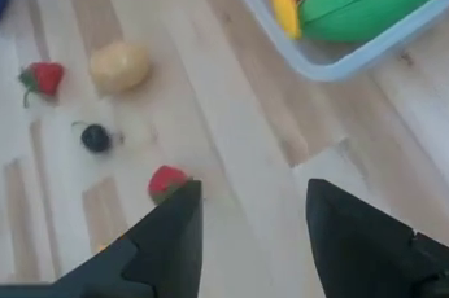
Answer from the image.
1. If the gripper were to line up with the red toy strawberry at 42,75, would it shift left or right? Format: JSON
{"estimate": "left"}
2. Along the gripper's pointing direction, would the red toy strawberry at 42,75 lie beyond a 20 centimeters advance? Format: JSON
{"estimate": true}
